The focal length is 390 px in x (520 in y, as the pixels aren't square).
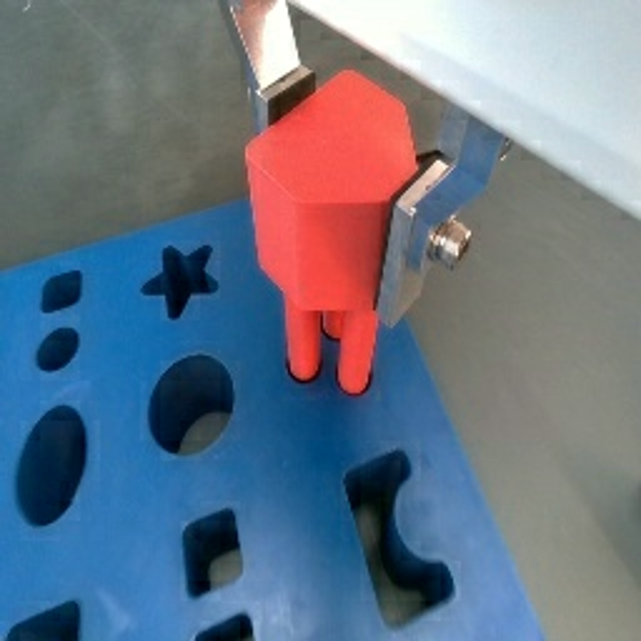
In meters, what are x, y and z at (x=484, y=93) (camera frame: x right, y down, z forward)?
(0.031, -0.031, 0.071)

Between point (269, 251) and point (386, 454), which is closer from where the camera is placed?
point (269, 251)

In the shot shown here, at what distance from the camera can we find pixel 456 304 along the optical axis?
0.939ft

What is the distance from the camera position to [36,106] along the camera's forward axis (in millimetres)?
281

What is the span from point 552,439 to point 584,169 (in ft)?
0.703

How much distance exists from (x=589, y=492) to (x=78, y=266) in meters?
0.320

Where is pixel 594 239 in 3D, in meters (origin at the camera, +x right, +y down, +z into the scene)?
(0.229, -0.051, 0.316)

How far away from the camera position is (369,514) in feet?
0.701

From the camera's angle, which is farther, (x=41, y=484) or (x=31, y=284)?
(x=31, y=284)

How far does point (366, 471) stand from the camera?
18.8 cm

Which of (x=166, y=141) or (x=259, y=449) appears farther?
(x=166, y=141)

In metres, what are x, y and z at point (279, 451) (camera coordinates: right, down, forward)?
(-0.016, 0.046, 0.185)

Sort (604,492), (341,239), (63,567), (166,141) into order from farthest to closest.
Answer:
(166,141) → (604,492) → (63,567) → (341,239)

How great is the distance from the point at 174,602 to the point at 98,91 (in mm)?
272

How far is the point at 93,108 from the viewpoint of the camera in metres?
0.290

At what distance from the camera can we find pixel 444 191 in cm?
10.2

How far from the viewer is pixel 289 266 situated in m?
0.136

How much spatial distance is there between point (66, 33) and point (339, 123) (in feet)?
0.841

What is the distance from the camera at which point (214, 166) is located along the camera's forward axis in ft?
1.043

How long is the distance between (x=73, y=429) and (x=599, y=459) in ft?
0.990

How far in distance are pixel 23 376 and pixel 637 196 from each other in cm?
25.2

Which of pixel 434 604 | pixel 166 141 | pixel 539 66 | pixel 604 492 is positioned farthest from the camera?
pixel 166 141

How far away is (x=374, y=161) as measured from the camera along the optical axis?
0.413 ft
